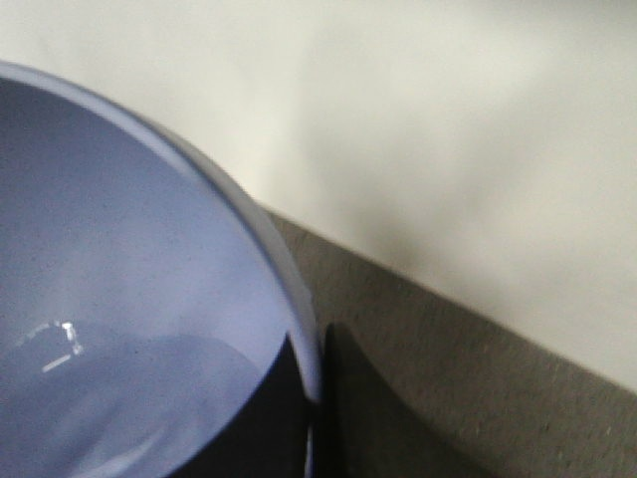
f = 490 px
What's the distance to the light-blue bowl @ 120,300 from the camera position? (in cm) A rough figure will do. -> 15 cm.
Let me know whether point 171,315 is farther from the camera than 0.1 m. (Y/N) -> Y.
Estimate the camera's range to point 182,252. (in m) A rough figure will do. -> 0.14 m.
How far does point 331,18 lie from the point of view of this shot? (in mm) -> 282 mm.
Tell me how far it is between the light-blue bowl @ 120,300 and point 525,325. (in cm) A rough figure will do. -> 31 cm.
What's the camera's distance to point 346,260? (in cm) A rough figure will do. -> 45 cm.
